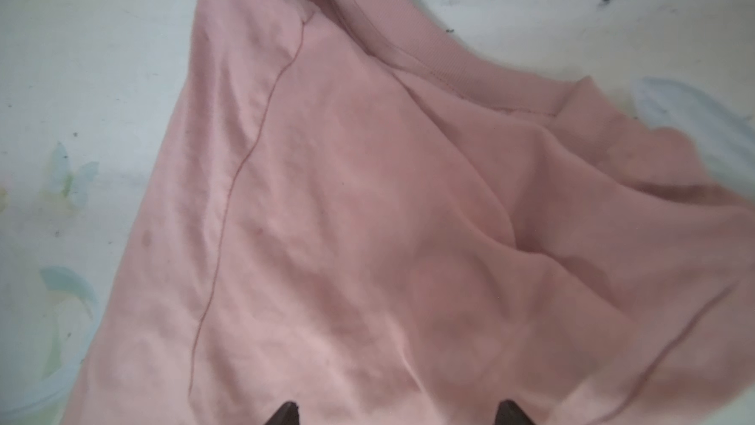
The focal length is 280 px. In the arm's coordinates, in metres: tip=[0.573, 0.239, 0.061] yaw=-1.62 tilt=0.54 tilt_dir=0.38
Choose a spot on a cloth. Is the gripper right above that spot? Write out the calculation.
Cloth: at (418, 240)
Going straight down, the gripper lands at: (413, 375)
Offset right in the picture ≈ 0.003 m
Offset up in the picture ≈ 0.056 m
Picture right, in the arm's axes = (cos(yaw), sin(yaw)) = (cos(-1.62), sin(-1.62)) = (-0.049, -0.999)
Picture up, in the arm's axes = (-sin(yaw), cos(yaw)) = (0.999, -0.049)
Move = offset right × picture right + offset up × picture up = 0.003 × (-0.049, -0.999) + 0.056 × (0.999, -0.049) = (0.056, -0.006) m
Goal = tip + move = (0.573, 0.239) + (0.056, -0.006) = (0.629, 0.233) m
Distance to move = √(0.056² + (-0.006)²) = 0.056 m
Lined up (within 0.02 m)? 0.056 ≥ 0.02, so no
